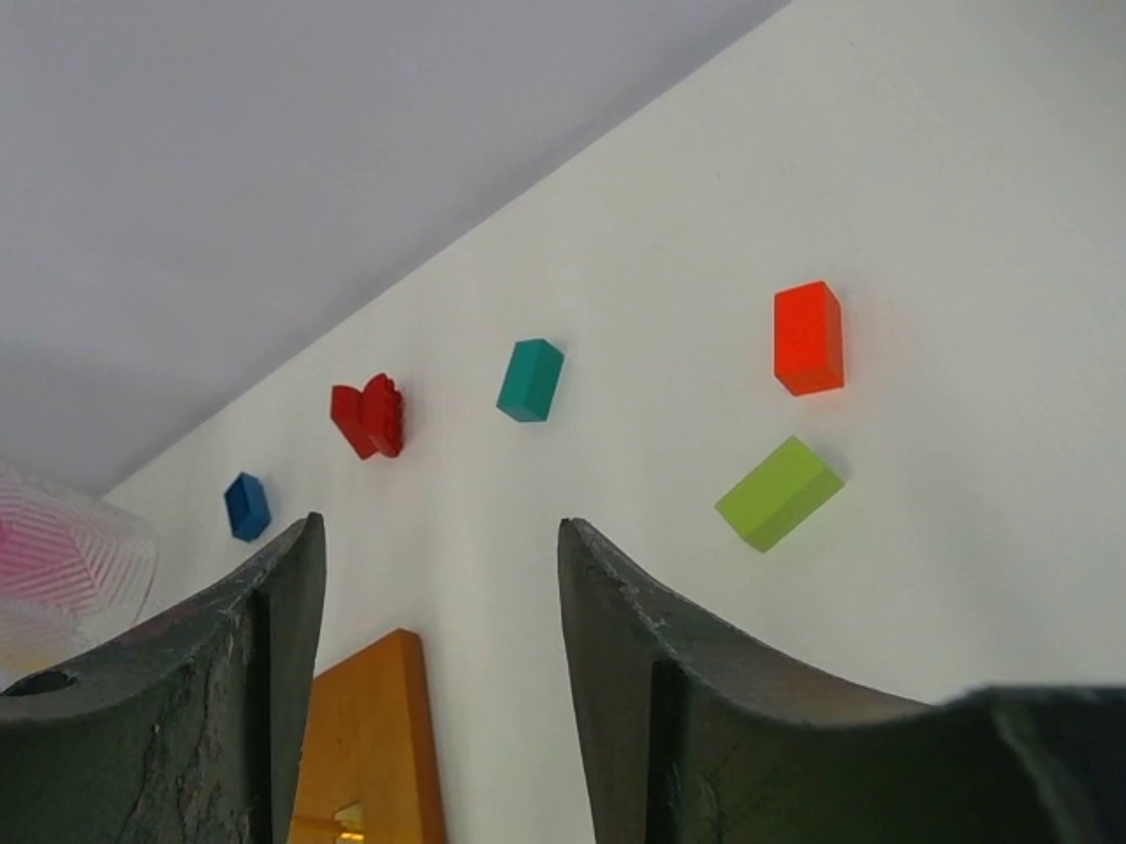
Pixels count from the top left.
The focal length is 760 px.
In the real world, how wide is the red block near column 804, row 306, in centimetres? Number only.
3.1

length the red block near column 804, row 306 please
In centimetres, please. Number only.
5.5

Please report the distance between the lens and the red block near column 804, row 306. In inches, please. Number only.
14.9

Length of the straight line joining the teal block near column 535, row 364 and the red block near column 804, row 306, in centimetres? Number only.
17.5

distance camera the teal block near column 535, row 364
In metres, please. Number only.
0.501

